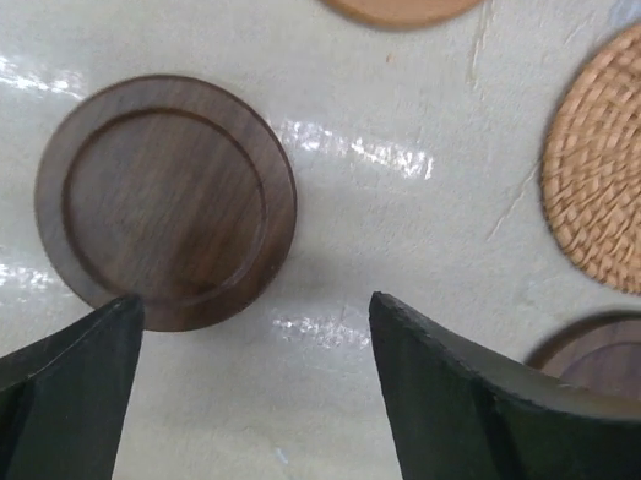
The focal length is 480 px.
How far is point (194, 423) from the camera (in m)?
0.194
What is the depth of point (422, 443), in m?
0.102
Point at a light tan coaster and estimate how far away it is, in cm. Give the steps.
Position in the image: (590, 178)
Opposite edges: (591, 61), (591, 276)
Size in the image = 276 - 61 = 215 px
Physical size: about 8.0 cm
Distance from the camera = focal length * physical size / size in the image = 480 * 8.0 / 215 = 17.9 cm
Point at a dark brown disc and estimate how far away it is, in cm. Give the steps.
Position in the image: (166, 198)
Opposite edges: (46, 151), (287, 250)
Size in the image = sqrt((287 - 46)^2 + (250 - 151)^2) = 261 px
Physical size: about 8.9 cm
Distance from the camera = focal length * physical size / size in the image = 480 * 8.9 / 261 = 16.4 cm
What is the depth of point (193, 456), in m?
0.198
